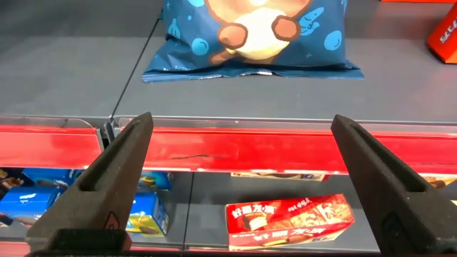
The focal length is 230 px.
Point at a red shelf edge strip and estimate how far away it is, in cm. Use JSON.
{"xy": [228, 146], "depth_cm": 19.6}
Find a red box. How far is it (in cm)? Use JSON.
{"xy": [289, 221], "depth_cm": 41.9}
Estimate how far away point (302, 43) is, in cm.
18.4
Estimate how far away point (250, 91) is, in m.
0.205
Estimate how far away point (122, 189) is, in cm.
8.4
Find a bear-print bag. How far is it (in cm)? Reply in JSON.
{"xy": [250, 36], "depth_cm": 17.7}
